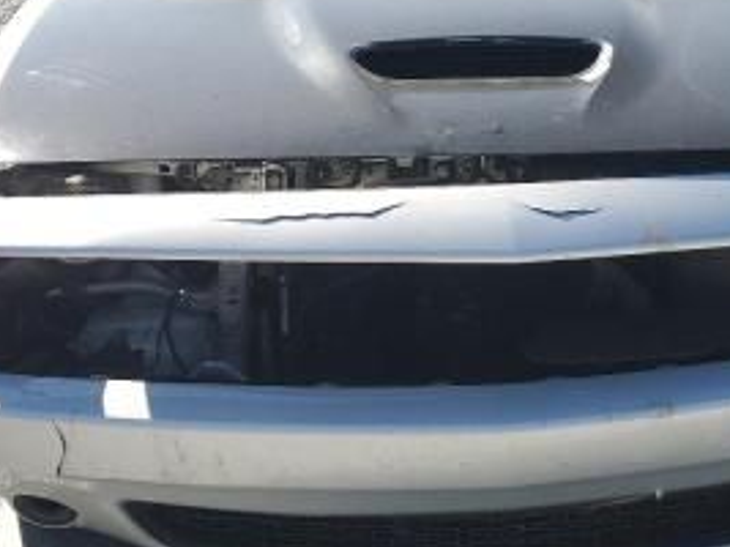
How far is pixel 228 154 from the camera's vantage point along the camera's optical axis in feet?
6.13

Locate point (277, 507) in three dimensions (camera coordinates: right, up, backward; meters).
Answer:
(-0.13, -0.35, -1.89)

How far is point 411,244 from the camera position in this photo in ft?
5.60

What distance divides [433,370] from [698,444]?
0.41m

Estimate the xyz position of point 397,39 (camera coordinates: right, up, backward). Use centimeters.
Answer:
(6, 41, -215)

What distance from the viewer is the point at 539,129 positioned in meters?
1.88

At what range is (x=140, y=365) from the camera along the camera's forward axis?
77.5 inches

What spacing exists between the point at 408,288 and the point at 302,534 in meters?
0.45

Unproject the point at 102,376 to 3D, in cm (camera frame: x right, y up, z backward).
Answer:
(-41, -16, -194)

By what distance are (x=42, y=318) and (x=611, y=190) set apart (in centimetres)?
94

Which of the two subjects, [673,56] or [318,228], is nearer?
[318,228]

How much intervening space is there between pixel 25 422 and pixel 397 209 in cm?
64

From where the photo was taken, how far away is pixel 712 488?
1950 millimetres

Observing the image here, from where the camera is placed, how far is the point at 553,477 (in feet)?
6.01

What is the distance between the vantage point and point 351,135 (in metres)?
1.88

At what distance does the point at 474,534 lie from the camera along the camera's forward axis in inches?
79.9

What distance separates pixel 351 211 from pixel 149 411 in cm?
42

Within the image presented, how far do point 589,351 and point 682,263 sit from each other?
10.4 inches

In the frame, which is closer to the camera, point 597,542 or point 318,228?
point 318,228

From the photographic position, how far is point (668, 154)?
6.11 feet
